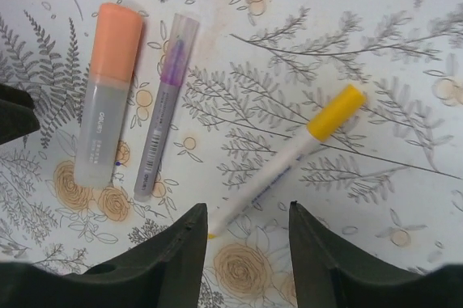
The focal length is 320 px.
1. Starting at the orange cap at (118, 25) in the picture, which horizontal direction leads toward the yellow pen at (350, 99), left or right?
Right
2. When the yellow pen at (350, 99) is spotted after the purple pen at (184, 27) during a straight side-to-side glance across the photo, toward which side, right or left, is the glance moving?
Right
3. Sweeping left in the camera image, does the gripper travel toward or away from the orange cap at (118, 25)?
Toward
